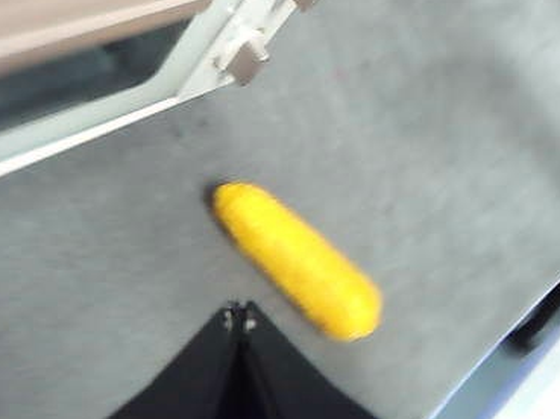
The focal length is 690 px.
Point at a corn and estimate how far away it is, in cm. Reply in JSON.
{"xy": [295, 261], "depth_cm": 44.2}
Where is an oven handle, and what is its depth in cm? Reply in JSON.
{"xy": [15, 28], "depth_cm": 22.0}
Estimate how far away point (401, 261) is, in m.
0.52
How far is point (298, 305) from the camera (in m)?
0.46
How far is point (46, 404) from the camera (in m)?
0.36
